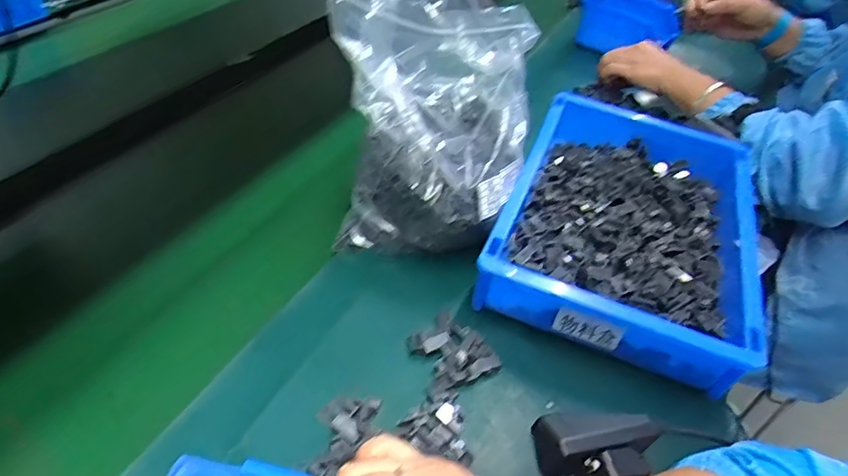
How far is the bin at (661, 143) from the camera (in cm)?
51.9
